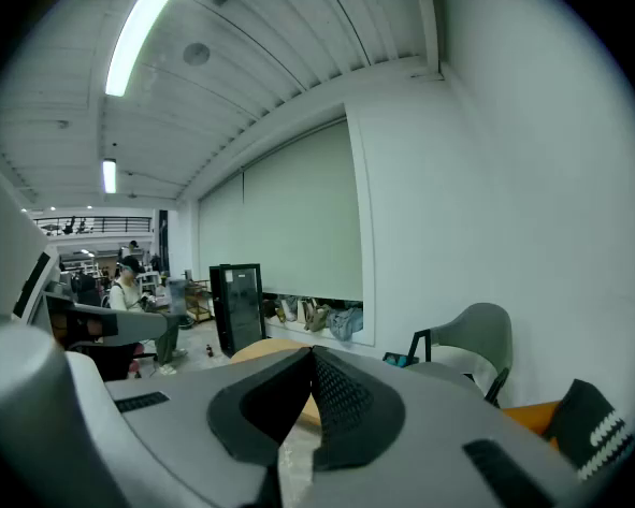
The vector from the surface at (204, 401) to the surface at (428, 198) has a length of 1.41 m.
Taking the surface at (204, 401) as the reference, the surface at (428, 198) is farther away by 1.01 m.
The distance between the lens and the surface at (365, 133) is 1.27 m.
In this image, the depth of the surface at (370, 186) is roughly 1.27 m.
